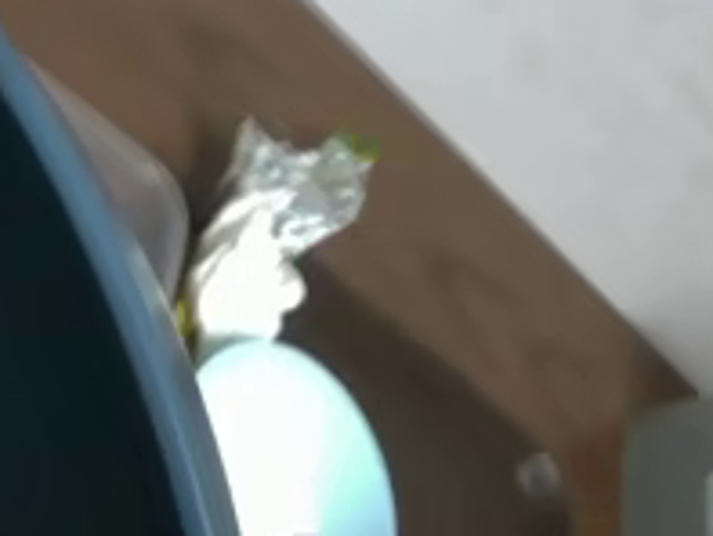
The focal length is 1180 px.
* **distance from camera to pixel 475,327:** 699 mm.
* **deeper of pixel 660,269 and pixel 407,30:** Pixel 660,269.
* **pixel 428,392 / pixel 479,505 distance:** 63 mm.
* **pixel 475,327 to pixel 407,30 straight line:** 179 mm.
* **camera-nearest of pixel 428,392 and pixel 613,186:** Pixel 428,392.
